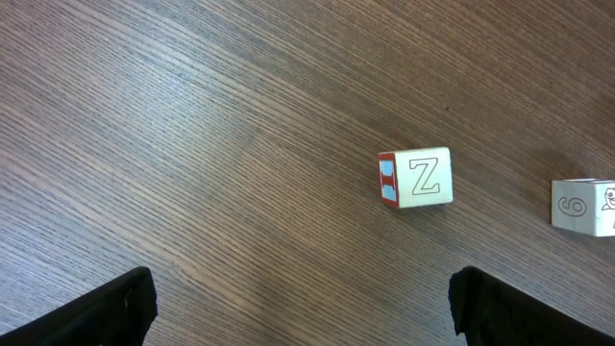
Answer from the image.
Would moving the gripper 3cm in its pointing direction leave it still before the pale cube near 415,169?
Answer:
Yes
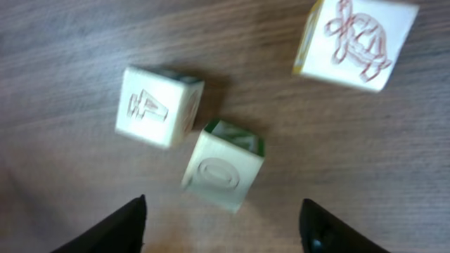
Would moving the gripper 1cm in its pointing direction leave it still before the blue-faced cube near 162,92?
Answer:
Yes
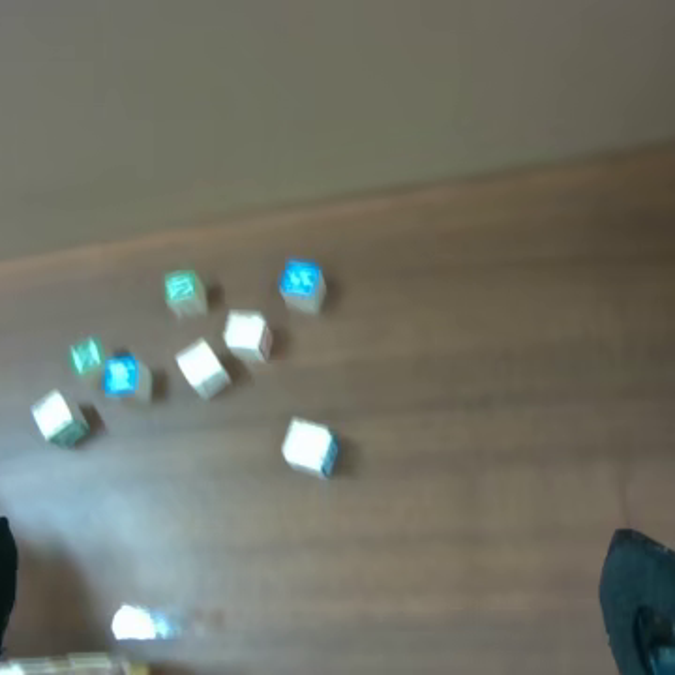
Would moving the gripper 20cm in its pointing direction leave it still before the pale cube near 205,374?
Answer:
Yes
